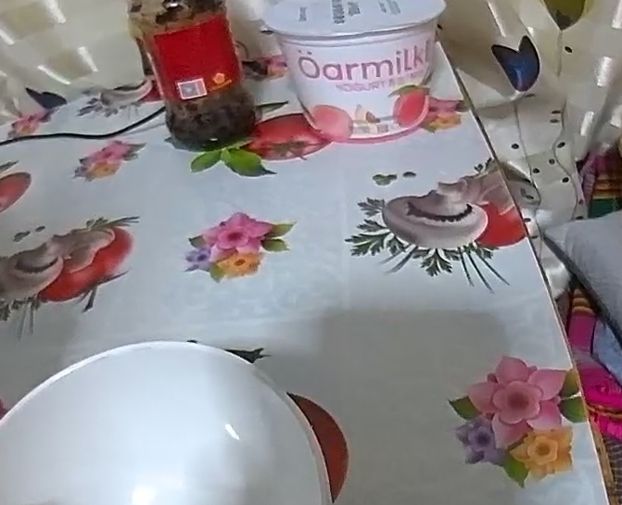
Measured from the camera, the closer of the spot at pixel (607, 282) and the spot at pixel (505, 197) is the spot at pixel (505, 197).
Measured from the camera, the closer of the spot at pixel (436, 295) and the spot at pixel (619, 268) is the spot at pixel (436, 295).
Measured from the camera, the closer of the spot at pixel (546, 390) and the spot at pixel (311, 312) is the spot at pixel (546, 390).
